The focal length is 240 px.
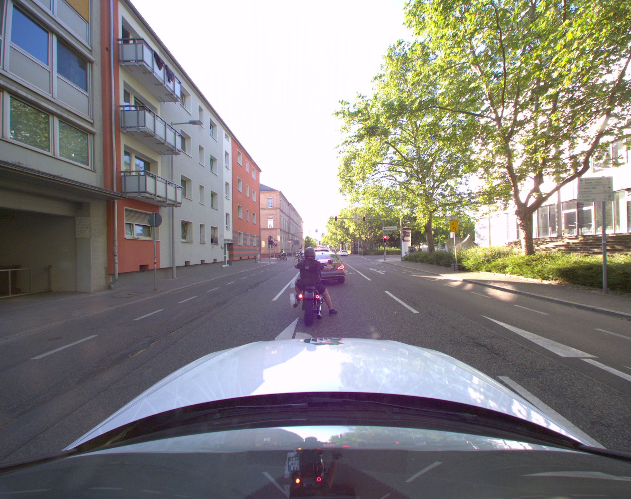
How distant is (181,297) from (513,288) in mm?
12088

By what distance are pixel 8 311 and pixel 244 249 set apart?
62.2 feet

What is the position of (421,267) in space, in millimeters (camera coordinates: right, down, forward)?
(7654, 1462, 17819)

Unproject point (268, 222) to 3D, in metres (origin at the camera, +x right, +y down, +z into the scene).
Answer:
(-10.68, -5.28, 49.13)

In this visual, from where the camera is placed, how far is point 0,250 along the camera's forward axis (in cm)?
911

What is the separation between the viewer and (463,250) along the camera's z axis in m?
15.3

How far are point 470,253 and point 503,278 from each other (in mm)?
4209

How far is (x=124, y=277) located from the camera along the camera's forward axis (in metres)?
10.3

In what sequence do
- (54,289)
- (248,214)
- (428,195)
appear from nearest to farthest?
(54,289)
(428,195)
(248,214)

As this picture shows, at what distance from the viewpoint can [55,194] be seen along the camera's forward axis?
7.72 meters

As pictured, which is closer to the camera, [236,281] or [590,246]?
[236,281]

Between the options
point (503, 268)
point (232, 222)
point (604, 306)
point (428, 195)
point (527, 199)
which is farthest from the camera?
point (232, 222)

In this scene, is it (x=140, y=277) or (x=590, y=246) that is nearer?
(x=140, y=277)

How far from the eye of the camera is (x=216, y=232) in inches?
753

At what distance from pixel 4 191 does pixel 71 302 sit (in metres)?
3.63

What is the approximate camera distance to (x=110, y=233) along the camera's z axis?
9515 millimetres

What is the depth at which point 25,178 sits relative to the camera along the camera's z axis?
6.46m

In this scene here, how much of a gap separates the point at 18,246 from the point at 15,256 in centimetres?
39

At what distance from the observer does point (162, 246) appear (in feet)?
41.0

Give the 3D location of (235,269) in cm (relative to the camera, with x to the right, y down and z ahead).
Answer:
(-710, 175, 1976)

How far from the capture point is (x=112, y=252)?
31.4ft

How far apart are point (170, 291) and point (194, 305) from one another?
3.49 meters

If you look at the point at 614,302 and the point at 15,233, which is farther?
the point at 15,233
